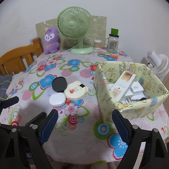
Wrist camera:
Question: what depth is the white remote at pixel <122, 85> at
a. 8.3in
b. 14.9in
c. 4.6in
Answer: a.

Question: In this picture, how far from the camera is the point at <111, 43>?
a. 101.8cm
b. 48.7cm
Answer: b.

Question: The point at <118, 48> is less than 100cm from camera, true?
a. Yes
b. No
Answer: a.

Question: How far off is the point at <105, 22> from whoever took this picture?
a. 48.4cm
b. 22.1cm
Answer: a.

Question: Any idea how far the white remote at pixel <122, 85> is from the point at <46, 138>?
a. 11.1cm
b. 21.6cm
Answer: b.

